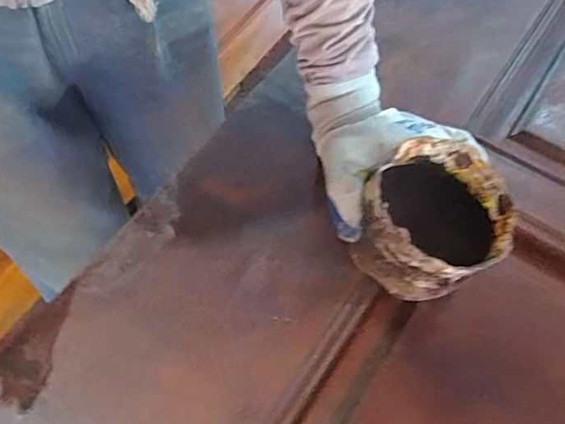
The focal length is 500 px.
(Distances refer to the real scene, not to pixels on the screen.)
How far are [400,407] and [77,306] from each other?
0.237 meters

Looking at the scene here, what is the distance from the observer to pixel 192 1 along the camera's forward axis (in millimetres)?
539

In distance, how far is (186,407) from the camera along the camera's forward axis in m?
0.321

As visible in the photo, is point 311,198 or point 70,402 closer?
point 70,402

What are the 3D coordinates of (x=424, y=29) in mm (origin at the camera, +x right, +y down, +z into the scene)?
(142, -180, 505)

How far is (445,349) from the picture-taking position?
0.341 metres

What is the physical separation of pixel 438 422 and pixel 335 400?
0.069 meters

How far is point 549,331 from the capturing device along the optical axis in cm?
35.6

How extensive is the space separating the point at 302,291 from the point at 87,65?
342mm

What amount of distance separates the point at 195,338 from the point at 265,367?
0.052 meters

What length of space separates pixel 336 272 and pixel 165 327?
0.129 meters

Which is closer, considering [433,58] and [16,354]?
[16,354]

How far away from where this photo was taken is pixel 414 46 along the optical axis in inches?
19.30

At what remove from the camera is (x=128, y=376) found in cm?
33.2

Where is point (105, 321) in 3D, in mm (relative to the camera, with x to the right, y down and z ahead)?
(-125, 78, 353)

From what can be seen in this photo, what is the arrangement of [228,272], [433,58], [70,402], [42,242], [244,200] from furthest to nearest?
[42,242], [433,58], [244,200], [228,272], [70,402]

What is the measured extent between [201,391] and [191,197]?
155mm

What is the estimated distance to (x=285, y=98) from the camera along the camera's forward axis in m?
0.451

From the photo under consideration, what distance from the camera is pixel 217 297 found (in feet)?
1.176

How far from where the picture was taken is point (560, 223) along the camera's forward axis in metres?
0.392

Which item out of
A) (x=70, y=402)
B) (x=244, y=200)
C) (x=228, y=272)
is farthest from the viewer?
(x=244, y=200)

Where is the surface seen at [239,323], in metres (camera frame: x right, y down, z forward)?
(-0.030, 0.079, 0.348)

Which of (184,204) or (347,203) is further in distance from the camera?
(184,204)
